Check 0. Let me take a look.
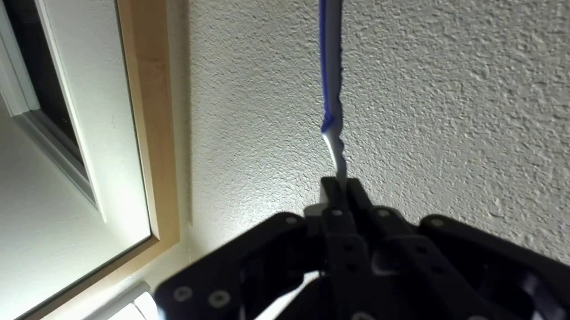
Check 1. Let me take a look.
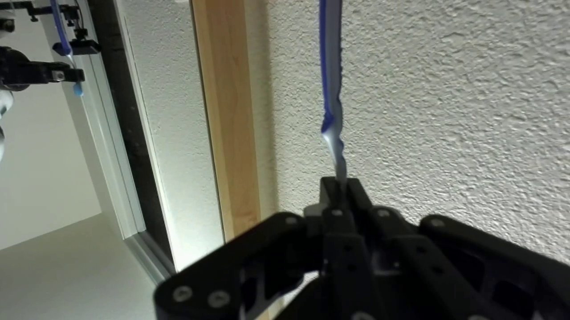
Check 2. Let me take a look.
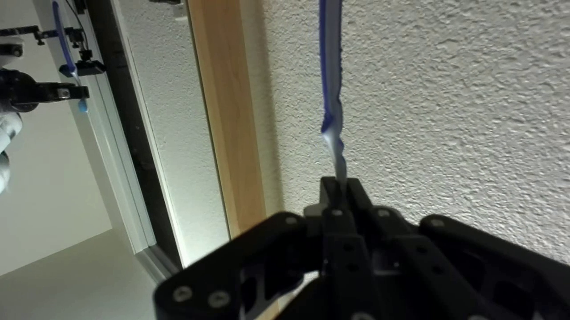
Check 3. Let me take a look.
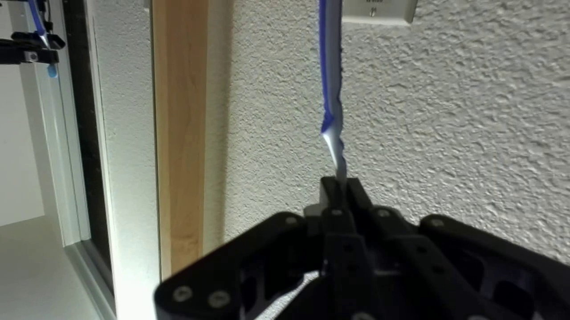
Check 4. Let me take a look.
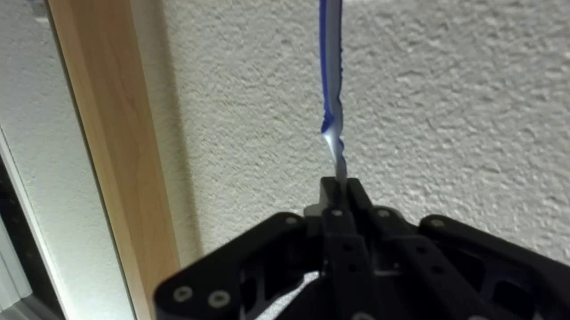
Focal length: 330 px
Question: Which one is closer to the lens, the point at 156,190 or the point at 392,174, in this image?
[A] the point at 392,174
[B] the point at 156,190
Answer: A

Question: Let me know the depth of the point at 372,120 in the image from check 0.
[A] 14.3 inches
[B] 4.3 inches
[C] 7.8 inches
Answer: A

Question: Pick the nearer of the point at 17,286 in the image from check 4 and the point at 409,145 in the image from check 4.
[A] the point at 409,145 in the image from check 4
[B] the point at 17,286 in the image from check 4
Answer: A

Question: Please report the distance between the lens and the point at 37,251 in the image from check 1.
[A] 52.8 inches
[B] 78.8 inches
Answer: B

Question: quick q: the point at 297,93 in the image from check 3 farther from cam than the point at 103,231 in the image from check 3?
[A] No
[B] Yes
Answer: A

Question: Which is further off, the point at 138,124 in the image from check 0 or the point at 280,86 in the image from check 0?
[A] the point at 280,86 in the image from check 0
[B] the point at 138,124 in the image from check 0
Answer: B

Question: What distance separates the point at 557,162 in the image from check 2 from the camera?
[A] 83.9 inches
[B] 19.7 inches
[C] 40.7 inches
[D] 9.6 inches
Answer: D

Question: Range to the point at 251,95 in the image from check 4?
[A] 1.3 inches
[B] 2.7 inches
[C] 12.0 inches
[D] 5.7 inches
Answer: C

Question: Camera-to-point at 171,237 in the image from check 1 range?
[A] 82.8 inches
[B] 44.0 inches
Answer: B

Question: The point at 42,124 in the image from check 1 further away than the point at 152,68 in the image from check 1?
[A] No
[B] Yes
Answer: B

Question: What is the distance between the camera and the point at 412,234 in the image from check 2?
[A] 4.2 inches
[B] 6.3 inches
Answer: A

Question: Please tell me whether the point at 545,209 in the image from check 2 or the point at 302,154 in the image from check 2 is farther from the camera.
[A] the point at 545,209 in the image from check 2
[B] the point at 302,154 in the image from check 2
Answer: B

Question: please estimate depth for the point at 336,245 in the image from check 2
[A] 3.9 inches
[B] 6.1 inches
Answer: A

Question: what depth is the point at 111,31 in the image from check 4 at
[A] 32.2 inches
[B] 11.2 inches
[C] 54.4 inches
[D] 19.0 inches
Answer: B

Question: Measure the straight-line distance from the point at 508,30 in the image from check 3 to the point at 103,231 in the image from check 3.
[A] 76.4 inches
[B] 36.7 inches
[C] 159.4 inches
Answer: A

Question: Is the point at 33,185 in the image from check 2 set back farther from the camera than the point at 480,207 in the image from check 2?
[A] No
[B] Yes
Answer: B

